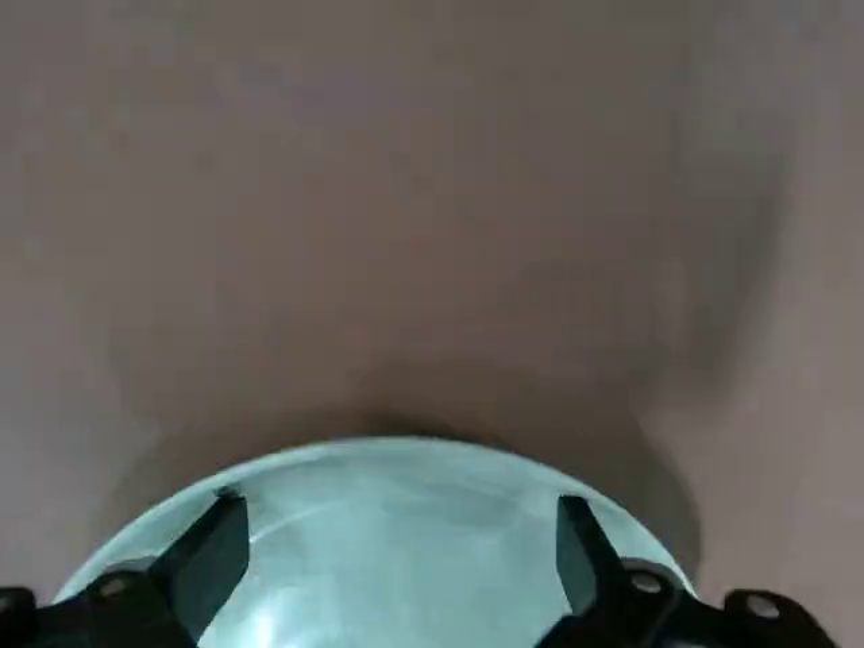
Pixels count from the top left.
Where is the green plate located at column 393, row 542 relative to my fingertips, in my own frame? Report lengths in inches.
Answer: left by 0.1 inches / down by 0.4 inches / back by 0.2 inches
